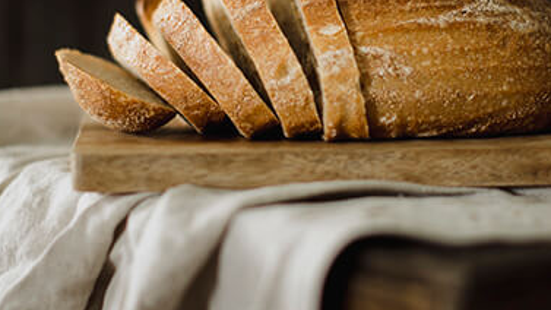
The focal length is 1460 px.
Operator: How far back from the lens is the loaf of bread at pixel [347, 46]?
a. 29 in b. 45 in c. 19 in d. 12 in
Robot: a
